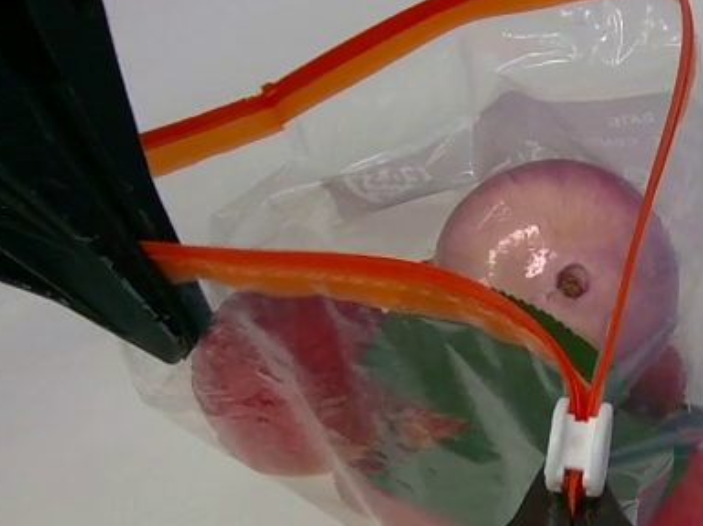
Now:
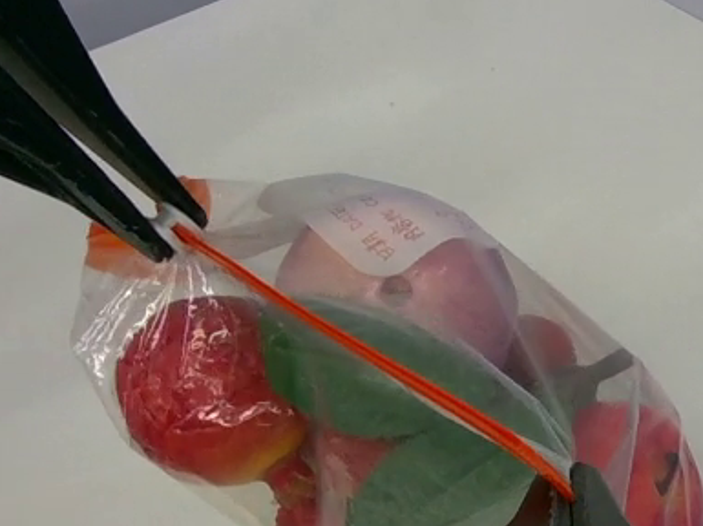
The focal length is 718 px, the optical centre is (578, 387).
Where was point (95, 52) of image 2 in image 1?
out of view
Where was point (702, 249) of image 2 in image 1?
out of view
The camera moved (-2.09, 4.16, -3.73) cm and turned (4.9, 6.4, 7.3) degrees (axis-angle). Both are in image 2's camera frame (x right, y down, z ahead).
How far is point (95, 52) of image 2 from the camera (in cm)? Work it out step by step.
Same point in image 1: out of view, so can't triangulate
Depth by eye ≈ 61.9 cm
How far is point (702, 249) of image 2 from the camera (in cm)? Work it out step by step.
Same point in image 1: out of view, so can't triangulate
Depth by eye ≈ 48.5 cm
